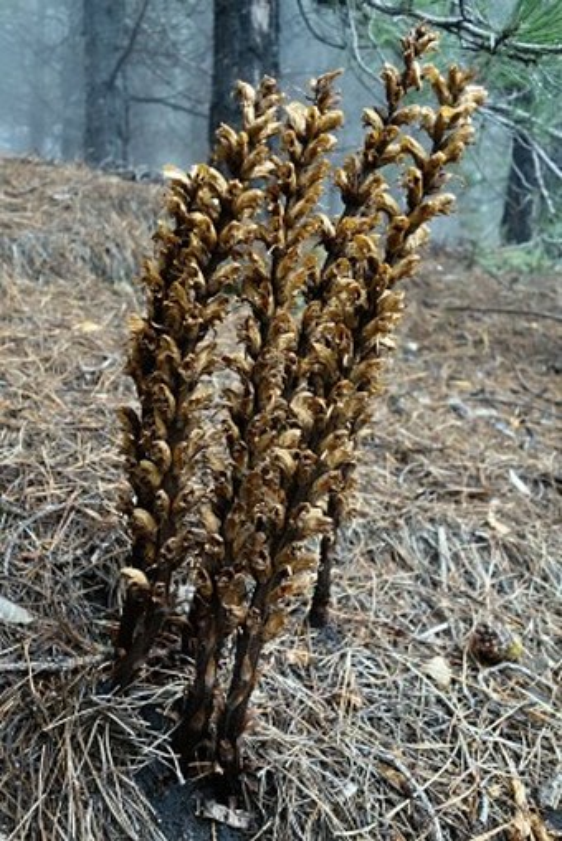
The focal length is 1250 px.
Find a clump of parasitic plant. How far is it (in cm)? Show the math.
Pixel: (273, 370)
Edges: (187, 760), (419, 27)
Apparent size = sqrt((419 - 187)**2 + (760 - 27)**2) = 769 px
True size ~ 49.5 cm
Distance = focal length * true size / apparent size = 1250 * 49.5 / 769 = 80.5 cm
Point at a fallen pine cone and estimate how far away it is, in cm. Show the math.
Pixel: (495, 645)
Edges: (470, 638), (523, 650)
Apparent size = sqrt((523 - 470)**2 + (650 - 638)**2) = 54 px
True size ~ 4.5 cm
Distance = focal length * true size / apparent size = 1250 * 4.5 / 54 = 104.2 cm
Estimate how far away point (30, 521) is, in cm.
99.5
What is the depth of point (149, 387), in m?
0.81
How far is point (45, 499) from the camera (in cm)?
102.3
